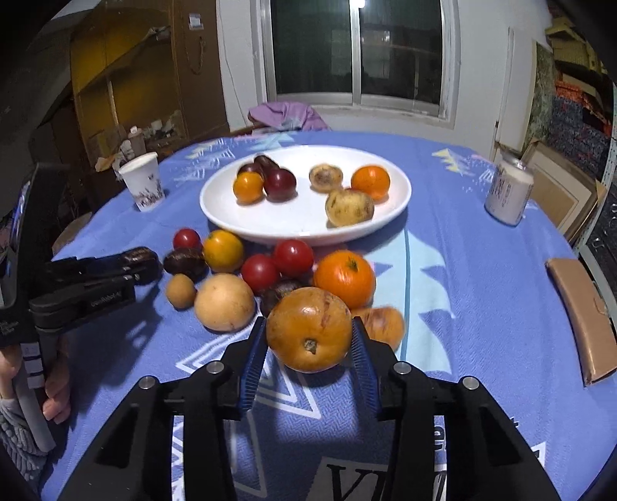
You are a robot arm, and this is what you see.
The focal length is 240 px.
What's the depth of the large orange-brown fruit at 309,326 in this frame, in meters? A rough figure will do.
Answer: 0.10 meters
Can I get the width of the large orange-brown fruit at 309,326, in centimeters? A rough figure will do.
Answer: 4 centimeters
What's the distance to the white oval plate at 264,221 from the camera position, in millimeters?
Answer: 254 millimeters
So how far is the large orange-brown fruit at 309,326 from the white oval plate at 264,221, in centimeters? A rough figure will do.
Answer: 17 centimeters
